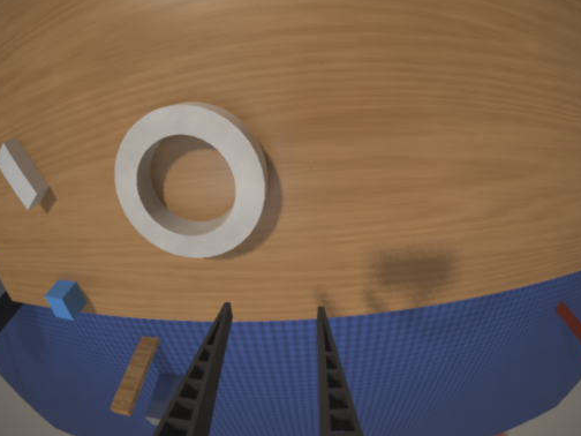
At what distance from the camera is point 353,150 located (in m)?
0.21

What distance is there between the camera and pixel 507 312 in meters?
1.49

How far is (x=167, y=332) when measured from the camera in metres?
1.54

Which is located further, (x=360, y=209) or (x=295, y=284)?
(x=295, y=284)

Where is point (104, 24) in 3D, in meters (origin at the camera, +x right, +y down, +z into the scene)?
(-0.145, -0.148, 0.159)

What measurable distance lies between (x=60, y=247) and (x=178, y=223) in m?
0.17

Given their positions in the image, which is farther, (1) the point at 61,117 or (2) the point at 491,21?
(1) the point at 61,117

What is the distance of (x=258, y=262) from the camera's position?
0.25m

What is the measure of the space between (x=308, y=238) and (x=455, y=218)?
132 millimetres

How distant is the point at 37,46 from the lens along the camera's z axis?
0.520 feet

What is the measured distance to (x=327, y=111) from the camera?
0.19m

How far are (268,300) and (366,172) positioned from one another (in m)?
0.15

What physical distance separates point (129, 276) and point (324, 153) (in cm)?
22.1

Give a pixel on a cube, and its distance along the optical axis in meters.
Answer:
[66,299], 0.247 meters

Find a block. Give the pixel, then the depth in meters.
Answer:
[21,173], 0.191 meters

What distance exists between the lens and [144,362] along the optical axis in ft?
4.52

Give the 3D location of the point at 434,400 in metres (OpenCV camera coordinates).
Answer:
(1.219, 1.575, 1.959)

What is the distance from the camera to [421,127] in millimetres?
196
